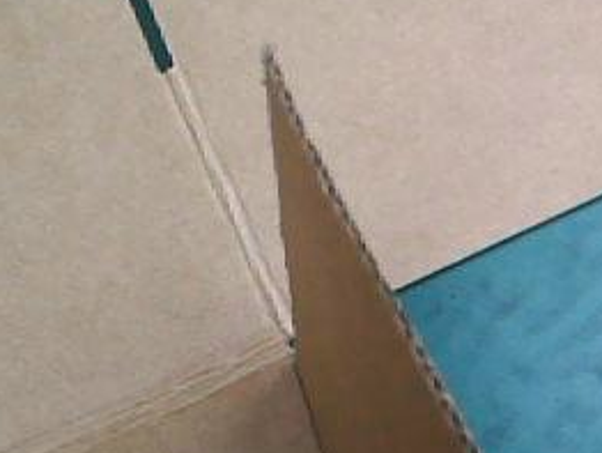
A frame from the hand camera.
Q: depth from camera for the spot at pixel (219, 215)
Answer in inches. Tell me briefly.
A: Roughly 8.9 inches from the viewpoint.
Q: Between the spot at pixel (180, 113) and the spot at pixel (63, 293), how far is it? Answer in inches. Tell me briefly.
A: Best guess: 1.6 inches.
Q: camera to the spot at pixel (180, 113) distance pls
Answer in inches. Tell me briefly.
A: Roughly 9.2 inches from the viewpoint.
